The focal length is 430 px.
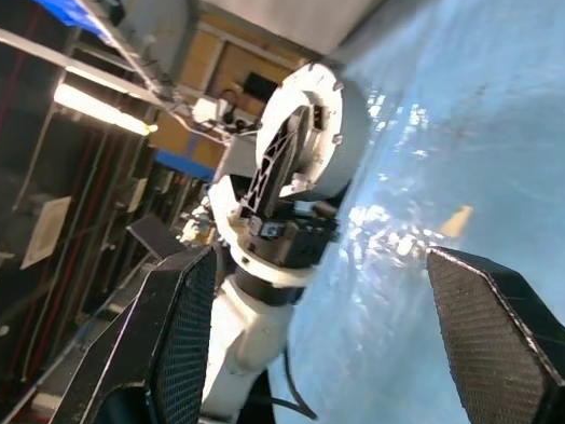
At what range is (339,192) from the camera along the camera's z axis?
0.285 metres

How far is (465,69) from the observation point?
1.224ft

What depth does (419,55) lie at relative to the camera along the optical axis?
50.0cm

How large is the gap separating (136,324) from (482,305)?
62mm

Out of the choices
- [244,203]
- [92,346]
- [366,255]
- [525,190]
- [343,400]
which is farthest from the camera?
[366,255]

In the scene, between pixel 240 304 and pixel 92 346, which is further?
pixel 240 304

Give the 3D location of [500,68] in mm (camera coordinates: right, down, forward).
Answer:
(161, -105, 317)

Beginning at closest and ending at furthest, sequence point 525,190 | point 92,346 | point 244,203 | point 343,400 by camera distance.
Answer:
point 92,346, point 525,190, point 244,203, point 343,400

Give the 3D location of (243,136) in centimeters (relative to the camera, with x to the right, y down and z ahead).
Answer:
(-7.4, -14.2, 80.9)

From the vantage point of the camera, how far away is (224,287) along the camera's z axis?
303 millimetres

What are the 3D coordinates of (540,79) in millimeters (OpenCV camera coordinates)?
(160, -82, 267)

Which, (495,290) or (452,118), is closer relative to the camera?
(495,290)

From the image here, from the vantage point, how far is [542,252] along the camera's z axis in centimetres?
20.8

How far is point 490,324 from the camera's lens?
76 millimetres

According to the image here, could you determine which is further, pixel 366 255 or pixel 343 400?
pixel 366 255

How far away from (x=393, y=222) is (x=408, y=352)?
13.6 cm

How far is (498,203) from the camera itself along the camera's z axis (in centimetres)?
25.5

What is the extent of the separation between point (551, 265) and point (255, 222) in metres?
0.163

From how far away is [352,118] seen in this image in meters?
0.246

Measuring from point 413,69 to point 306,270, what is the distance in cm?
31.9

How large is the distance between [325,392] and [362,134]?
0.234m

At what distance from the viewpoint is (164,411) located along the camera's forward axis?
6.3 centimetres

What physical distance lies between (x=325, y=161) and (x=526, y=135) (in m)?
0.122
